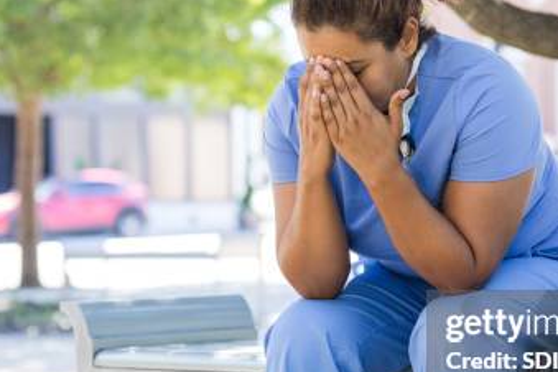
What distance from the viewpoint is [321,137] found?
227 inches

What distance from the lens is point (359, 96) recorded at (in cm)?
568

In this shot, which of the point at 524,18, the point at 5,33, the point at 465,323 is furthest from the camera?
the point at 5,33

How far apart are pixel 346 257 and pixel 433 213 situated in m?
0.31

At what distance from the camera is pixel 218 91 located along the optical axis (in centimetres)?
3383

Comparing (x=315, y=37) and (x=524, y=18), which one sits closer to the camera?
(x=315, y=37)

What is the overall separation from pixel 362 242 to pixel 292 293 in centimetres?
2700

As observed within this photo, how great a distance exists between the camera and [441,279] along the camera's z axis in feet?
18.4

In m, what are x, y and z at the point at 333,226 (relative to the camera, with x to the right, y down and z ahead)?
(0.11, 0.08, 5.85)

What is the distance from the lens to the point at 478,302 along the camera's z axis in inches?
214

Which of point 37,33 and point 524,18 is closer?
point 524,18

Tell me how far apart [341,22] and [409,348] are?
639mm

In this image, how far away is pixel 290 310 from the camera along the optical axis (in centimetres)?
564

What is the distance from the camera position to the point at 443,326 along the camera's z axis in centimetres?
540

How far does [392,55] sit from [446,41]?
7.5 inches

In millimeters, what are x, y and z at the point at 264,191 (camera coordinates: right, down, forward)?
(-390, 152, 78908)

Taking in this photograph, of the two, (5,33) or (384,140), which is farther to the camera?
(5,33)

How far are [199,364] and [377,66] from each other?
3.76ft

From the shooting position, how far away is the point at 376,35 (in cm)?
581

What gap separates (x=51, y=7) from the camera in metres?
28.9

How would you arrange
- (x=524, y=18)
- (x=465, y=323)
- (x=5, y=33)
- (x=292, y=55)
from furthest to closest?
1. (x=292, y=55)
2. (x=5, y=33)
3. (x=524, y=18)
4. (x=465, y=323)

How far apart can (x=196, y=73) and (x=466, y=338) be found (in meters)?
25.8

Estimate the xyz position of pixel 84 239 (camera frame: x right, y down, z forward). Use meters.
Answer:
(-4.33, 1.19, 66.88)
